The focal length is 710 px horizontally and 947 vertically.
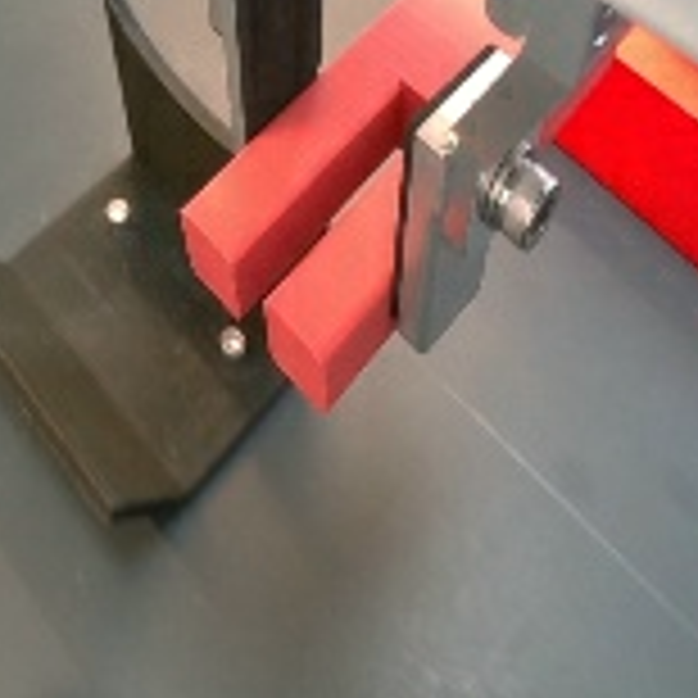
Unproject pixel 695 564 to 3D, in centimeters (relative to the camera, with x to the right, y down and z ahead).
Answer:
(12.9, 6.0, 26.9)

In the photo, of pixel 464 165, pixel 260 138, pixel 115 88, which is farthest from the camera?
pixel 115 88

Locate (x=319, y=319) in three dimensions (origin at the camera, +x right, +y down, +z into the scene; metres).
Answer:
(-0.006, -0.004, 0.134)

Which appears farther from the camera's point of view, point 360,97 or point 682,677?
point 682,677

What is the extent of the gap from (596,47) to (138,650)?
0.208m

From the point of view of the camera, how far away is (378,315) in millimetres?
140

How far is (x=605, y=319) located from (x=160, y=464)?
19.5 cm

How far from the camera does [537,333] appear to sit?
31.0 centimetres

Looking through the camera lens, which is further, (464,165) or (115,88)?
(115,88)

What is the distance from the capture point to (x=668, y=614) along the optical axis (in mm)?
259

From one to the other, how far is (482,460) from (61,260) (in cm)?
18.9

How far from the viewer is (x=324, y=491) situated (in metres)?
0.272

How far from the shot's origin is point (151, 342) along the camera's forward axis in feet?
0.942

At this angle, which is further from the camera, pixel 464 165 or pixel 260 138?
pixel 260 138

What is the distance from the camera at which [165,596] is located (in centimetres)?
25.0

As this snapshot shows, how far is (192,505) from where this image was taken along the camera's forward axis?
0.266m

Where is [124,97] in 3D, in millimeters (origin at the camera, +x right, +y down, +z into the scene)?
(-99, -84, 309)

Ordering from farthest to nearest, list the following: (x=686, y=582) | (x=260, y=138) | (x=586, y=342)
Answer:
1. (x=586, y=342)
2. (x=686, y=582)
3. (x=260, y=138)

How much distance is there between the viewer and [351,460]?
27.8 cm

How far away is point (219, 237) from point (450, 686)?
0.157 m

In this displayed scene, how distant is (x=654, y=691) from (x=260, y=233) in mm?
194

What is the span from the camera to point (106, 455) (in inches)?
9.57

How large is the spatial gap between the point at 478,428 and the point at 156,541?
0.130 meters
